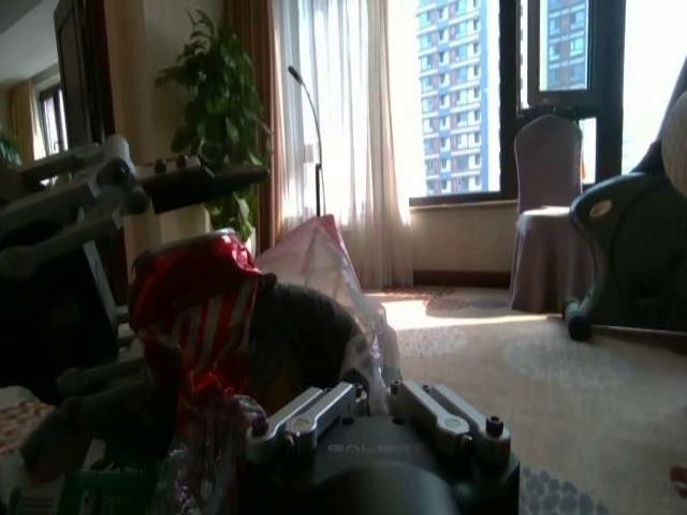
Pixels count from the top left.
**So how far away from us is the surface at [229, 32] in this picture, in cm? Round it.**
256 centimeters from the camera.

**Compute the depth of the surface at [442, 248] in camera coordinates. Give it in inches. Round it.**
107 inches from the camera.

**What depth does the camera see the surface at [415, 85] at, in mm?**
Roughly 2855 millimeters.

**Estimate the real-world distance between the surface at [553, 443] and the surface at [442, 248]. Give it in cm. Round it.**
Straight line: 190 centimeters.

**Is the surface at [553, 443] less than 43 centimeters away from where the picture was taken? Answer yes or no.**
No.

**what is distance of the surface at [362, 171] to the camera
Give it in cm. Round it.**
I'd estimate 292 centimeters.

